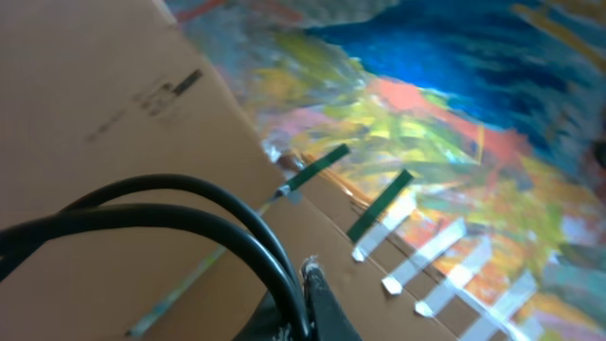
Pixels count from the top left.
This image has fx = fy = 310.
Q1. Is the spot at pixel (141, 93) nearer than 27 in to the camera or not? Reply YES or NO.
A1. YES

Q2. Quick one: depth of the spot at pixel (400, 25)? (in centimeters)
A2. 135.0 cm

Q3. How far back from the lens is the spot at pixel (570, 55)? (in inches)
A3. 44.6 in

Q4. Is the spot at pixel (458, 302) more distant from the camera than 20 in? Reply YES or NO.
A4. YES

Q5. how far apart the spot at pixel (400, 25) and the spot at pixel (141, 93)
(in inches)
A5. 47.0 in

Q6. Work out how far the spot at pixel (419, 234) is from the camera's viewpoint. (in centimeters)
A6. 100.4 cm

